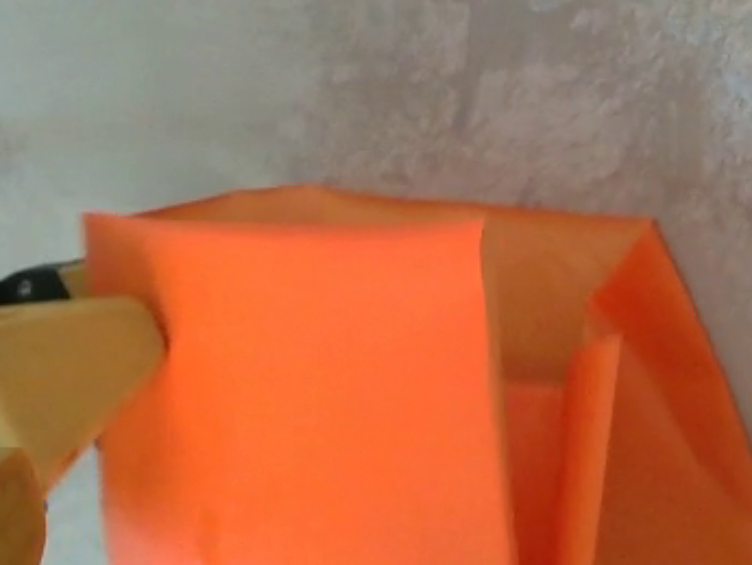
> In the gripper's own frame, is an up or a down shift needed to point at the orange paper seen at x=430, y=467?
down
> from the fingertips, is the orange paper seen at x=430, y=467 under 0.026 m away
no
